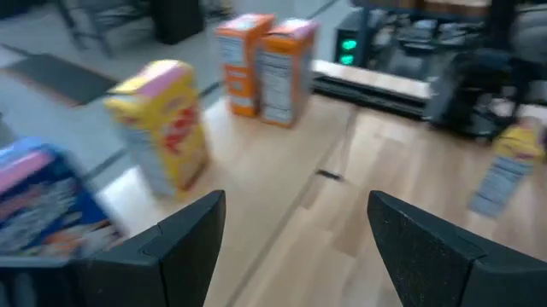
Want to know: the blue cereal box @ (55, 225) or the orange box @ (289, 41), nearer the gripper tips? The blue cereal box
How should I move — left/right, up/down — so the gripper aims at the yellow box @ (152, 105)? 110 millimeters to the left and 18 millimeters up
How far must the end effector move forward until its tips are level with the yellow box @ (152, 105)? 127 millimeters
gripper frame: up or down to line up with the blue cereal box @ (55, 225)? Down
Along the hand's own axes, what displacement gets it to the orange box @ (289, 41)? 4 millimeters to the right, 70 millimeters up and 225 millimeters forward
